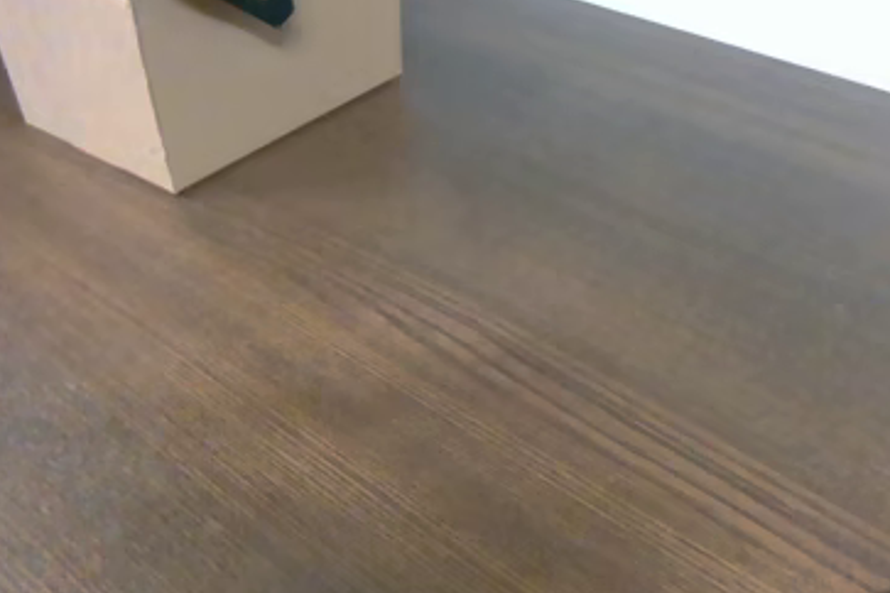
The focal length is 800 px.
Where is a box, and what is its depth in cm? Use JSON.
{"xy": [165, 82], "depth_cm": 38.8}
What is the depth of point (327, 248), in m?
0.394
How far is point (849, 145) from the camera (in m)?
0.498
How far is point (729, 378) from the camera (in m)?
0.338
